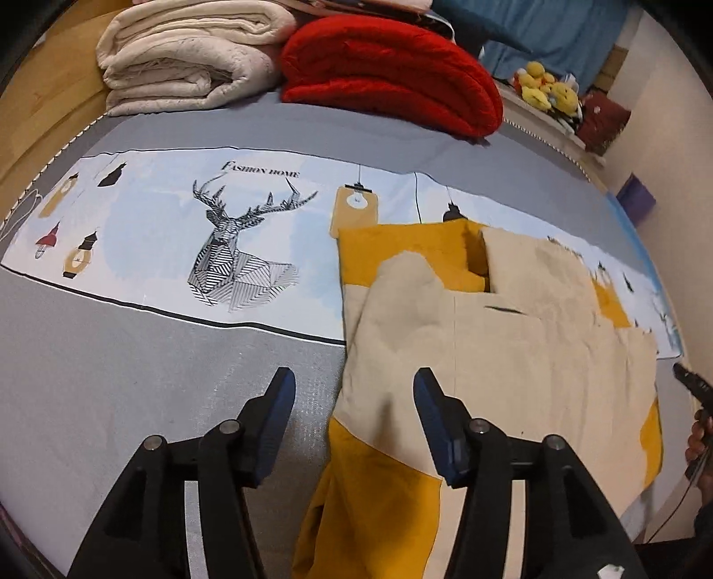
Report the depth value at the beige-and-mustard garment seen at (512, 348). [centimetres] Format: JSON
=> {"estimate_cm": 24.0}
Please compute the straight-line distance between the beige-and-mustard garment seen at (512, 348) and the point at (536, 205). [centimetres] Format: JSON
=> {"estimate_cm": 47.2}
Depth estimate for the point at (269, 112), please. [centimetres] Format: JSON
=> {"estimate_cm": 48.1}
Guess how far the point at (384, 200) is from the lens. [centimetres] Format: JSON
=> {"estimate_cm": 38.0}
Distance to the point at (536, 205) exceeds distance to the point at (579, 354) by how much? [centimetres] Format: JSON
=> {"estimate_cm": 26.0}
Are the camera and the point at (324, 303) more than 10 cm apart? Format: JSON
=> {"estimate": true}
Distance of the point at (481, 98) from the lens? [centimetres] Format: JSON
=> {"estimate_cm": 47.4}
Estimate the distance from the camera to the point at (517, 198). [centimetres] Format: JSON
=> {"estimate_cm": 50.0}
